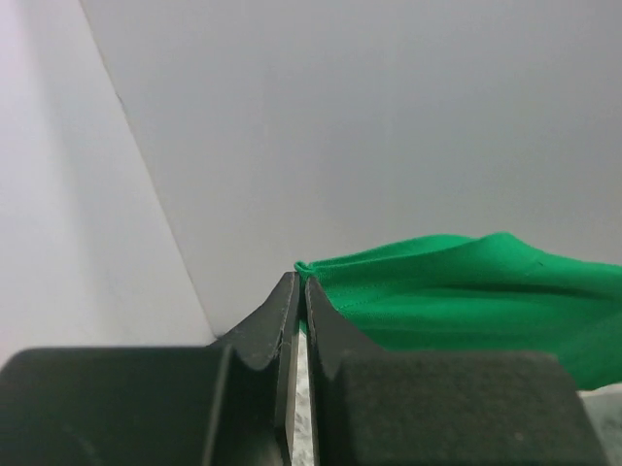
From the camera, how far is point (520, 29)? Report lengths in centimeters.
approximately 51.8 cm
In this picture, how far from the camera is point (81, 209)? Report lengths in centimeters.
approximately 41.8 cm
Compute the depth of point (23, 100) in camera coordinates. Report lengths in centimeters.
approximately 36.0 cm
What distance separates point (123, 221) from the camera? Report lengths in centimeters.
approximately 51.0 cm
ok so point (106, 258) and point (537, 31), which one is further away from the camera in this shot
point (537, 31)
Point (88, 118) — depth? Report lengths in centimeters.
approximately 46.4 cm
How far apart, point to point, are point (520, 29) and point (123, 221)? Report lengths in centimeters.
approximately 60.2 cm
